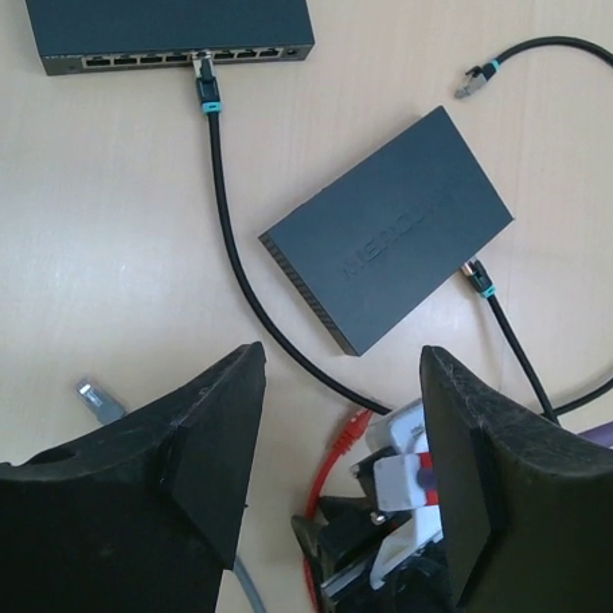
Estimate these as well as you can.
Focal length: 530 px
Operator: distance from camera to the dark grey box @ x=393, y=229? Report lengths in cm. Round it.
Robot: 35 centimeters
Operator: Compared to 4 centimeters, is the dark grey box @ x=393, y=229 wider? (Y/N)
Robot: Y
